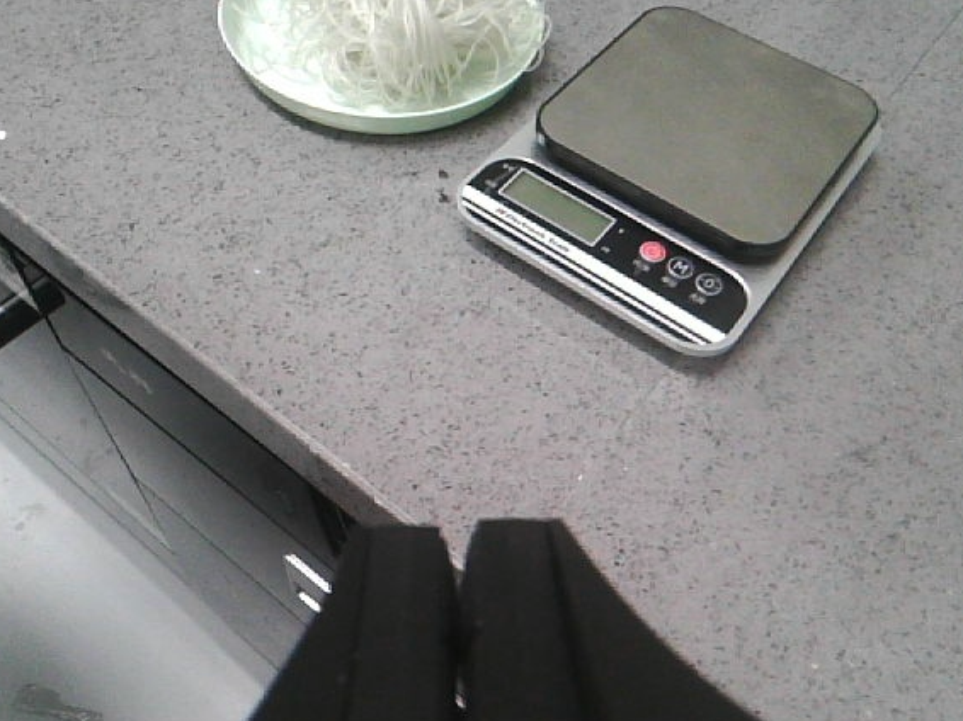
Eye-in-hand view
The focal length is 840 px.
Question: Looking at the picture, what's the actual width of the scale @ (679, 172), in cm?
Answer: 14

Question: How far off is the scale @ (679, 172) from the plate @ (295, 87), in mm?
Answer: 208

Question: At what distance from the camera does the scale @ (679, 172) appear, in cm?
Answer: 40

